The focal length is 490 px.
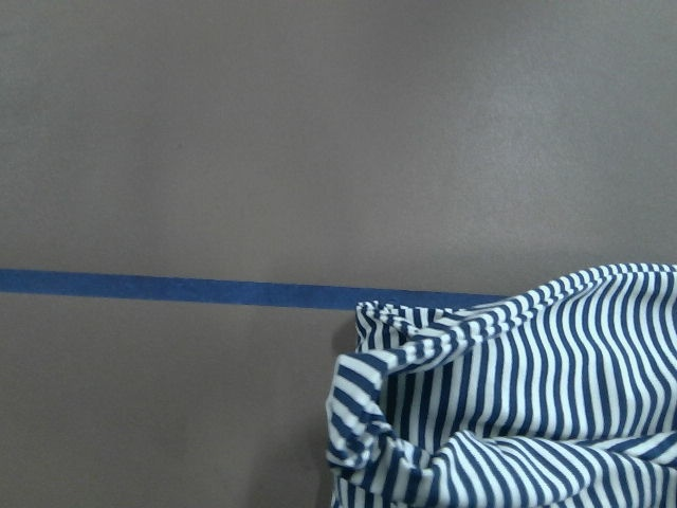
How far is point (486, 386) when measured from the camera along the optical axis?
0.18 meters

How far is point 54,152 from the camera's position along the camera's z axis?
223mm

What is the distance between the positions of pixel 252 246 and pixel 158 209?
45 mm

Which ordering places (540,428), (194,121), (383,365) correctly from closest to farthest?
1. (383,365)
2. (540,428)
3. (194,121)

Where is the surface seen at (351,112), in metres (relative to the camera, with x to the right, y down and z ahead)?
(0.006, -0.068, 0.233)

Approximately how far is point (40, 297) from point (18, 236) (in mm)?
30

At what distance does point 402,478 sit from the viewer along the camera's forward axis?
154 millimetres

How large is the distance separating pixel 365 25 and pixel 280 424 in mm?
192

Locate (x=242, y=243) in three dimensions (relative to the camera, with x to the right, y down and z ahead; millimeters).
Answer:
(-42, -6, 215)

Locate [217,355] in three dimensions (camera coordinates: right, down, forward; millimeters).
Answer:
(-50, 41, 203)

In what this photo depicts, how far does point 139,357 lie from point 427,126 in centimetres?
16.4

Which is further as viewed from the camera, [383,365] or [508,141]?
[508,141]

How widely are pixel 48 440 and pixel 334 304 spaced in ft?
0.41

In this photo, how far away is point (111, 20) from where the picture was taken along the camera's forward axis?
0.24 meters

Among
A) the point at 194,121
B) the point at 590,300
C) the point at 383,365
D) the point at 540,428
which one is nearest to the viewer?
the point at 383,365

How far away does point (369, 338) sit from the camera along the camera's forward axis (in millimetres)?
199

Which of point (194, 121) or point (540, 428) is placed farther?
point (194, 121)

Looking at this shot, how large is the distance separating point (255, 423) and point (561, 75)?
21.6 cm

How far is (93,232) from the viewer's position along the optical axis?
8.45 inches

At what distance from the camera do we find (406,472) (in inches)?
6.04

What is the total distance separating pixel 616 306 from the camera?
206 mm

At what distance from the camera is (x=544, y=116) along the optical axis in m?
0.24

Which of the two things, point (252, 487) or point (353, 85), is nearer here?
point (252, 487)
